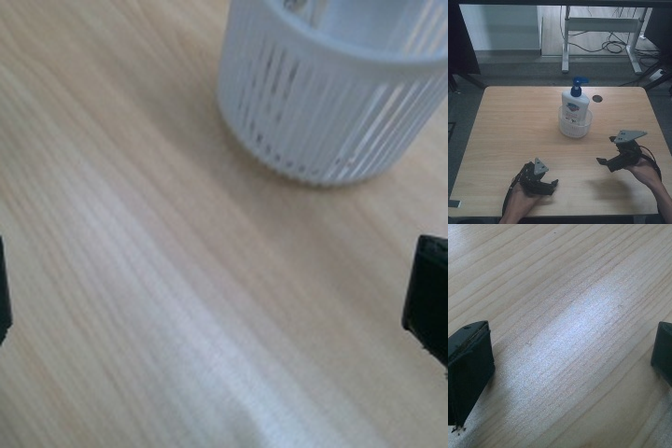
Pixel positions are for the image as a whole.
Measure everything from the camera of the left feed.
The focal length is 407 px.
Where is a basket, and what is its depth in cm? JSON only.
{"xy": [352, 88], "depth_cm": 16.8}
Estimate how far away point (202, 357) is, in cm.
18.2
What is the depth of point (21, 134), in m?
0.255
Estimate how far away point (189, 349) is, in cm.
18.3
